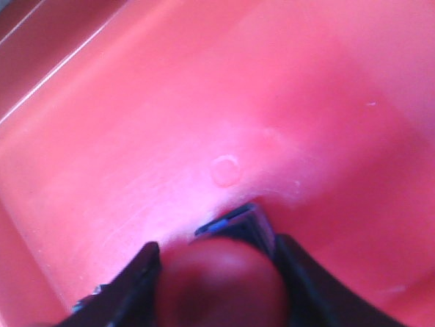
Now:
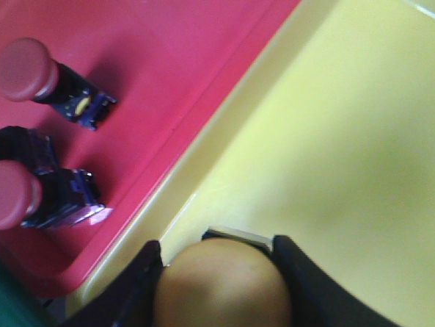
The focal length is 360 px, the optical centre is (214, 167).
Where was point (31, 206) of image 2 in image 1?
out of view
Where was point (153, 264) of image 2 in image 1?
on the gripper
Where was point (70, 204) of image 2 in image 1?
out of view
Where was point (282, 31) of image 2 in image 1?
out of view
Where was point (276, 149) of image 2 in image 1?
out of view
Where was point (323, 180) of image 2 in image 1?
out of view
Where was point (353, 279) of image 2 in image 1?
out of view
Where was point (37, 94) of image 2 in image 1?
out of view
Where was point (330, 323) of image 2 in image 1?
on the gripper
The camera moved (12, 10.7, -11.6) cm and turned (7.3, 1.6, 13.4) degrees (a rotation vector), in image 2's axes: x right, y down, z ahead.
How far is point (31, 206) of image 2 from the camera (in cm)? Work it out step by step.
Match in image 1: out of view, so can't triangulate
Depth ≈ 20.4 cm
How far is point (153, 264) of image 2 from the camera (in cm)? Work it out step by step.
Match in image 1: it moves with the camera, so can't triangulate
Depth ≈ 9.6 cm
